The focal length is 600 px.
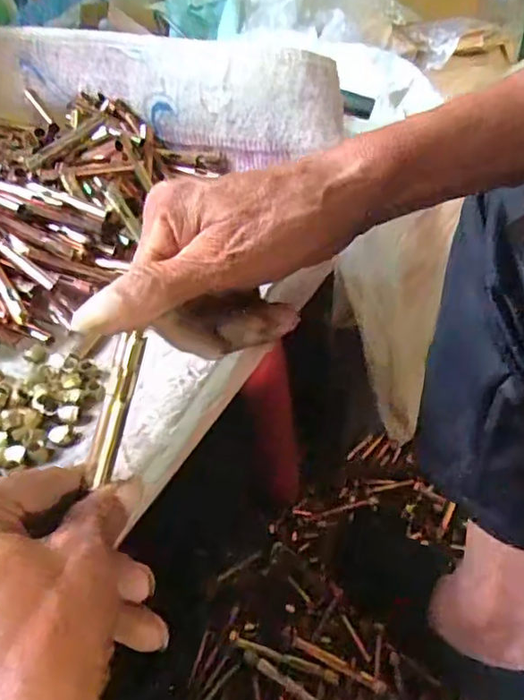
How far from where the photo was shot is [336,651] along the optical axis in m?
0.66

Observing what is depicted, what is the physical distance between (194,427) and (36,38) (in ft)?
1.66

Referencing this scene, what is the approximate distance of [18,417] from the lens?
423 mm

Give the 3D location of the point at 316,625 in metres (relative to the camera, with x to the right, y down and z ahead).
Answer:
(0.058, 0.291, 0.660)

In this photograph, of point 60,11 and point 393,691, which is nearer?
point 393,691

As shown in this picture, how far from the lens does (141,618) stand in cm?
23.9

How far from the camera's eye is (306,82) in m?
0.57

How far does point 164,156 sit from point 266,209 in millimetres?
404

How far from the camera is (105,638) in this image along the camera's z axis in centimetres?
19.1

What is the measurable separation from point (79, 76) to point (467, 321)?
0.50m

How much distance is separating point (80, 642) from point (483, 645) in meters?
0.47

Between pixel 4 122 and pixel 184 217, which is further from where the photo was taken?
pixel 4 122

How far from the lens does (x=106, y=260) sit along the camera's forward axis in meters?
0.53

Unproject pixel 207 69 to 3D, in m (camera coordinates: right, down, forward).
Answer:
(-0.053, -0.276, 0.578)

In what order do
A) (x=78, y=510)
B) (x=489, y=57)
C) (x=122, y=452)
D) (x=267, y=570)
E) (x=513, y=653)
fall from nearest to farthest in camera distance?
(x=78, y=510), (x=122, y=452), (x=513, y=653), (x=267, y=570), (x=489, y=57)

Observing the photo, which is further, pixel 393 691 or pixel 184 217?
pixel 393 691

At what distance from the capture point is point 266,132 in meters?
0.59

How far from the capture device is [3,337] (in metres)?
0.49

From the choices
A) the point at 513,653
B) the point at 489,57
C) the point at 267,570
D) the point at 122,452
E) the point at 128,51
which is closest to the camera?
the point at 122,452

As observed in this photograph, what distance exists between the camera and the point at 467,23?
0.89 m

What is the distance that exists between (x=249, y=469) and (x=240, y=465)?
0.047 ft

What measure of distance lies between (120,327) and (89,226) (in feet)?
1.00

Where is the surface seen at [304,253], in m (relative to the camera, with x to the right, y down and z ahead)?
(0.019, -0.042, 0.260)
